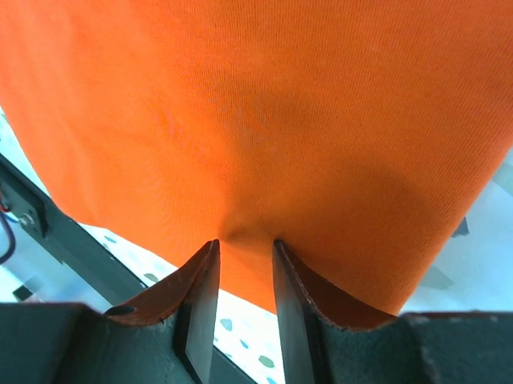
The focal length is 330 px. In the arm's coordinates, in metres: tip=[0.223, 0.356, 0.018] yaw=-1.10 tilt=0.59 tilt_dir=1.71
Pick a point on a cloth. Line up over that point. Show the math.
Cloth: pixel (340, 128)
Going straight down, the gripper lands at: (247, 246)
Gap right in the image ≈ 0.033 m
Gap up in the image ≈ 0.066 m
Image right, in the arm's axes = (cos(yaw), sin(yaw)) = (cos(-1.10), sin(-1.10)) = (0.454, -0.891)
Image up, in the arm's axes = (-sin(yaw), cos(yaw)) = (0.891, 0.454)
Move = gap right × image right + gap up × image up = 0.033 × (0.454, -0.891) + 0.066 × (0.891, 0.454) = (0.074, 0.001) m
New position = tip + move = (0.223, 0.356) + (0.074, 0.001) = (0.297, 0.357) m
Length of the move = √(0.074² + 0.001²) = 0.074 m
Lined up already (within 0.02 m)? 0.074 ≥ 0.02, so no
